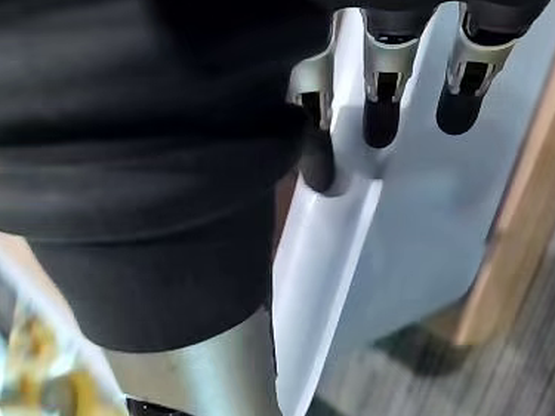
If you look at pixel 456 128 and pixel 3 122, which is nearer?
pixel 3 122

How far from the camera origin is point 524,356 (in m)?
0.538

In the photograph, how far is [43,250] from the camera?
58 mm

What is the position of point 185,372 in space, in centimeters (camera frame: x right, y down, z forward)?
(-1.3, 2.3, 6.3)

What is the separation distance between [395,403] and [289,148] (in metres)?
0.673

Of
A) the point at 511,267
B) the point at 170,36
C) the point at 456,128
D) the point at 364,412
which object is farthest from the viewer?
the point at 364,412

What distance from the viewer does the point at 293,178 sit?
0.185m

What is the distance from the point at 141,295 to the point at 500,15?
97mm

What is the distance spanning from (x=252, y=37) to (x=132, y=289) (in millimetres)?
33

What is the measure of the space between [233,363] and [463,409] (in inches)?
24.61

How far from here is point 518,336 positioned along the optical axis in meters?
0.546

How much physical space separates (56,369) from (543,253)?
79.9 centimetres

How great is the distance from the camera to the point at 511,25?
4.22 inches

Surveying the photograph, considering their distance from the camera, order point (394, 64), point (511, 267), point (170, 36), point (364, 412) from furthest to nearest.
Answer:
point (364, 412)
point (511, 267)
point (394, 64)
point (170, 36)

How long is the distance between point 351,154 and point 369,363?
57.1 centimetres

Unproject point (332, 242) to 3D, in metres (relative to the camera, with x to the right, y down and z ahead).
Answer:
(0.024, 0.015, 0.191)

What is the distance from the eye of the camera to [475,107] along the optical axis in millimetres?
154

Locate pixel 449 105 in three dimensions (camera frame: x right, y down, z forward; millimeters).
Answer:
(60, -36, 155)

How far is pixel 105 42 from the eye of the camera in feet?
0.150

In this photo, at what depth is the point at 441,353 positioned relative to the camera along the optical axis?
0.605 m

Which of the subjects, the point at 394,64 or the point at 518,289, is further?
the point at 518,289

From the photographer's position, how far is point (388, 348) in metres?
0.658
